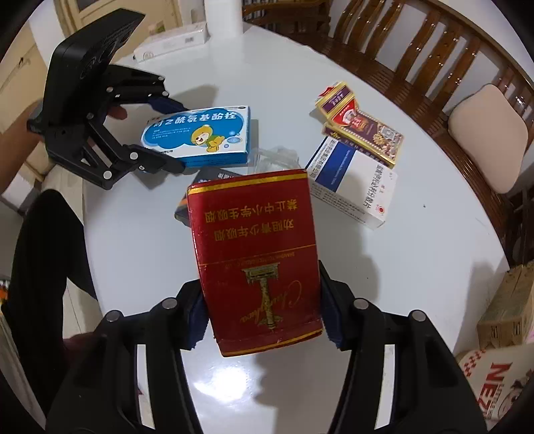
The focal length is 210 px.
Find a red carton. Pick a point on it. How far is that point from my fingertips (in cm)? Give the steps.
Where the fingertips would meet: pixel (268, 271), depth ≈ 12.9 cm
Red carton: pixel (253, 231), depth ≈ 8.7 cm
Forward = object depth − fingertip depth = 8.7 − 12.9 = -4.2 cm
Right of the fingertips ≈ -0.7 cm
Down from the fingertips ≈ -2.9 cm
Straight-line distance = √(forward² + right² + down²) = √((-4.2)² + (-0.7)² + (-2.9)²) = 5.2 cm
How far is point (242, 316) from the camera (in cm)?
8.5
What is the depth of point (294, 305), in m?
0.089
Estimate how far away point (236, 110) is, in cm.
17.7
